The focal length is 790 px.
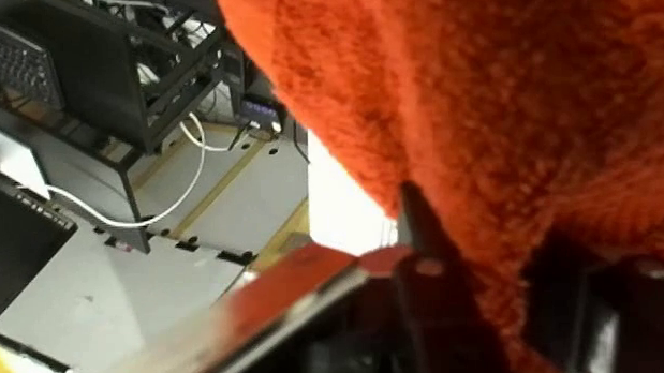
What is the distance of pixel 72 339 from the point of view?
1.910 meters

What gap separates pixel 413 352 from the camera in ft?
0.325

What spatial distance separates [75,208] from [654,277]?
175.3 cm

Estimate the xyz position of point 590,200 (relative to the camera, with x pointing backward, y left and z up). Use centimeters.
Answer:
(-13.0, -4.2, -0.2)

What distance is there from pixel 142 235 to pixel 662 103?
1607mm

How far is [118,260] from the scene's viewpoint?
206.7 centimetres

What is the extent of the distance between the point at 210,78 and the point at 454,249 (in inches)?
59.28

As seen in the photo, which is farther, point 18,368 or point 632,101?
point 18,368

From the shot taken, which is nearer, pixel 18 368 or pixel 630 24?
pixel 630 24

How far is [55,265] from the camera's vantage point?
6.950 ft

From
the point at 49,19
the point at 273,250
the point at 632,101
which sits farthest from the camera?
the point at 273,250

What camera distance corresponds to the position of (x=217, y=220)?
212.2 cm

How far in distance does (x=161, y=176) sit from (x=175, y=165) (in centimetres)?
4.1

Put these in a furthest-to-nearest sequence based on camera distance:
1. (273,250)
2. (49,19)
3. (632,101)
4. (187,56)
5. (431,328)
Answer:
1. (273,250)
2. (187,56)
3. (49,19)
4. (632,101)
5. (431,328)

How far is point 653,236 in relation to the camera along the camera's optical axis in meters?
0.139

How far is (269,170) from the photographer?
2.242 metres

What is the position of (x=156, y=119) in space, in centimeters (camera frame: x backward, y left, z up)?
(-160.0, 35.9, 13.8)

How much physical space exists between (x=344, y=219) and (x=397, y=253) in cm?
120.8

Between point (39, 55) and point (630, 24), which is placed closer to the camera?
point (630, 24)

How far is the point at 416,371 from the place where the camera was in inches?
3.78

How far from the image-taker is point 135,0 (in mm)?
2067

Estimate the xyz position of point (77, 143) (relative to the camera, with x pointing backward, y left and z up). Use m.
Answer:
(-1.564, 0.507, 0.087)

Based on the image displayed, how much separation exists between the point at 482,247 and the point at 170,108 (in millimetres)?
1550
